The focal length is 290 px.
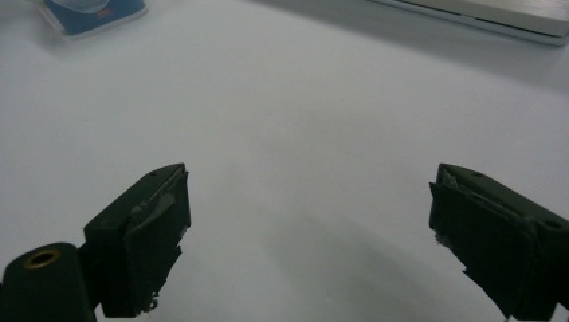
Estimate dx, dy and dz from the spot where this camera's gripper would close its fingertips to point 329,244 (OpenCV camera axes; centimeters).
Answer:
(1.2, 3.2, 2.0)

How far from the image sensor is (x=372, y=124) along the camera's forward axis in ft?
0.553

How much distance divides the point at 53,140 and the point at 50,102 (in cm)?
4.1

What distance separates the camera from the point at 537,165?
0.143 meters

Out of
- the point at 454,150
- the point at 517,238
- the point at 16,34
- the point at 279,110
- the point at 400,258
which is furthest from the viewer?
the point at 16,34

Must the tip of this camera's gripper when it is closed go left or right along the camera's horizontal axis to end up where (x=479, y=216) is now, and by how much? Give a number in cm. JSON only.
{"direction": "right", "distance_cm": 3.9}

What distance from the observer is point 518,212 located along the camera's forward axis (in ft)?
0.210

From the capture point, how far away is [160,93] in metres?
0.204

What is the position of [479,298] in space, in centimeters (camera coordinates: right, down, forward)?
(7.7, 5.5, 11.4)

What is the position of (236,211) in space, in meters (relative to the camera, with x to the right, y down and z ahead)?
(-0.024, 0.025, 0.147)

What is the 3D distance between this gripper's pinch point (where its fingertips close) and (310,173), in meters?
0.043

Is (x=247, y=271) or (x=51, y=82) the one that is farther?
(x=51, y=82)

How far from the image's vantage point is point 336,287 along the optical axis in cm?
12.2

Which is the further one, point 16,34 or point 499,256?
point 16,34

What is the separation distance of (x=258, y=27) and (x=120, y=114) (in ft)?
0.411

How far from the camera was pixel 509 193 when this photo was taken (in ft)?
0.234

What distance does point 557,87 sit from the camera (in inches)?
6.61

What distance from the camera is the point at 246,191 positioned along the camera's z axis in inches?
6.02

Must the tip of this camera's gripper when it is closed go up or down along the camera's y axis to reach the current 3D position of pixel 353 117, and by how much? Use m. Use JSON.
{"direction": "up", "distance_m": 0.032}

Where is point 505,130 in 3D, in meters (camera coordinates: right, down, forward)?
(0.119, -0.016, 0.156)

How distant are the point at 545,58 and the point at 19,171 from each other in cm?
33.2

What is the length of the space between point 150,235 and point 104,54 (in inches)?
9.09

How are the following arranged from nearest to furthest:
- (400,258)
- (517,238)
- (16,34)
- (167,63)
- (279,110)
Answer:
(517,238) → (400,258) → (279,110) → (167,63) → (16,34)

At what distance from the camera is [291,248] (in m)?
0.133

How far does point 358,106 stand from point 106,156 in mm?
156

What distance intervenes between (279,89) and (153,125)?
8.5cm

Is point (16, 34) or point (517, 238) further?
point (16, 34)
